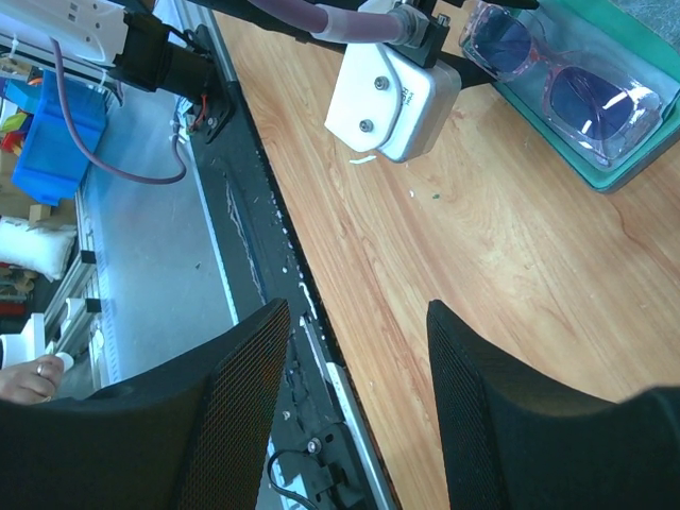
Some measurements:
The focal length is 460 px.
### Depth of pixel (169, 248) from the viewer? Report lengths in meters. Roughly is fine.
About 0.70m from the camera.

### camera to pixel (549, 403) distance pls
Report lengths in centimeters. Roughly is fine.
Somewhere near 7cm.

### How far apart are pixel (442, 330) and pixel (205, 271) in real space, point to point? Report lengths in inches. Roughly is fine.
Best guess: 21in.

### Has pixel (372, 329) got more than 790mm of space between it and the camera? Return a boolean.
False

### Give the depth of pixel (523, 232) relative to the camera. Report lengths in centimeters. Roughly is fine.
31cm.

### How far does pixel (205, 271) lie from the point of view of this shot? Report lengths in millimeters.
Maybe 612mm.

